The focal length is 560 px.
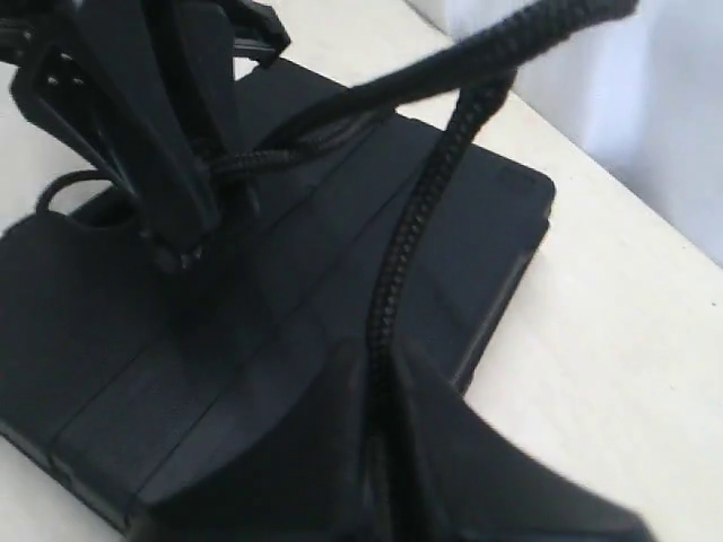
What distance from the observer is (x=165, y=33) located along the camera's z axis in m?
0.166

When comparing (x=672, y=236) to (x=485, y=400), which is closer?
(x=485, y=400)

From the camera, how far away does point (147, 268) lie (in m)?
0.244

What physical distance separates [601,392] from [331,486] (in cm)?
27.6

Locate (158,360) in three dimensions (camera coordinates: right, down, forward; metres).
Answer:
(-0.078, 0.043, 0.217)

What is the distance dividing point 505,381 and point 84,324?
0.206 metres

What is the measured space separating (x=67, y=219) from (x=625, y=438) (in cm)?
29.1

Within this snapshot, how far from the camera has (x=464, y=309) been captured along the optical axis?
0.823 feet

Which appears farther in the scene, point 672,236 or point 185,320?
point 672,236

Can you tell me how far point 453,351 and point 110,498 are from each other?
0.456 feet

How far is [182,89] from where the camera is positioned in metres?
0.170

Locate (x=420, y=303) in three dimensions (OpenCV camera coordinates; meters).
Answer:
(0.027, 0.024, 0.249)

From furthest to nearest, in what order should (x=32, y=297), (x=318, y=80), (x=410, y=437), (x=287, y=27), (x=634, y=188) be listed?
1. (x=287, y=27)
2. (x=634, y=188)
3. (x=318, y=80)
4. (x=32, y=297)
5. (x=410, y=437)

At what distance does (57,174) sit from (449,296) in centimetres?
27.3

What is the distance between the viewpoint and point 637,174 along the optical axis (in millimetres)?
428

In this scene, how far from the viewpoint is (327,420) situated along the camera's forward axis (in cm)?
8.1

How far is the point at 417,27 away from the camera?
1.827 ft

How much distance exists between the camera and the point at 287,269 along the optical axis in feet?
0.818

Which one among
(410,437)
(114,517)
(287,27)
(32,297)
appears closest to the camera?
(410,437)

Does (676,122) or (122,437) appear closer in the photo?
(122,437)

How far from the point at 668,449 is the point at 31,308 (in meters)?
0.302

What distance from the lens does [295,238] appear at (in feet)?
0.858

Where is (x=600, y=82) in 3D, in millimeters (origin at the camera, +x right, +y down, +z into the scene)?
(184, -128, 430)
